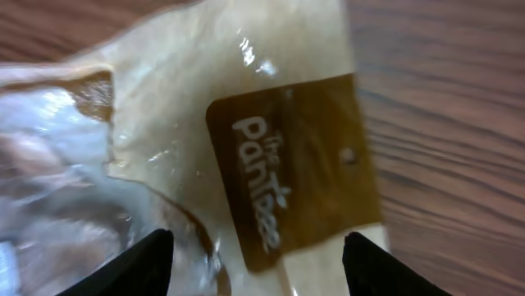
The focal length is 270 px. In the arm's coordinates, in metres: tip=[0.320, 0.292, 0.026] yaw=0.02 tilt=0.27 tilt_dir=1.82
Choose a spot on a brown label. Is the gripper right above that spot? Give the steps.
Brown label: pixel (286, 164)
Spot straight below the gripper: (264, 213)
Gap right in the image: about 0.009 m
Gap up in the image: about 0.023 m
Image right, in the arm's axes = (cos(yaw), sin(yaw)) = (cos(0.02), sin(0.02)) = (1.000, 0.020)
Image up, in the arm's axes = (-sin(yaw), cos(yaw)) = (-0.020, 1.000)
Move = gap right * image right + gap up * image up = 0.009 * (1.000, 0.020) + 0.023 * (-0.020, 1.000) = (0.009, 0.023) m
Goal = tip + move = (0.320, 0.292) + (0.009, 0.023) = (0.329, 0.315) m
Length of the move = sqrt(0.009^2 + 0.023^2) = 0.025 m
Lined up (within 0.02 m)? 0.025 >= 0.02, so no
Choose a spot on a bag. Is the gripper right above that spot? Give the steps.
Bag: pixel (271, 107)
Spot straight below the gripper: (264, 213)
Gap right in the image: about 0.003 m
Gap up in the image: about 0.048 m
Image right, in the arm's axes = (cos(yaw), sin(yaw)) = (cos(0.02), sin(0.02)) = (1.000, 0.020)
Image up, in the arm's axes = (-sin(yaw), cos(yaw)) = (-0.020, 1.000)
Move = gap right * image right + gap up * image up = 0.003 * (1.000, 0.020) + 0.048 * (-0.020, 1.000) = (0.002, 0.048) m
Goal = tip + move = (0.320, 0.292) + (0.002, 0.048) = (0.322, 0.340) m
Length of the move = sqrt(0.002^2 + 0.048^2) = 0.048 m
Lined up (within 0.02 m)? 0.048 >= 0.02, so no
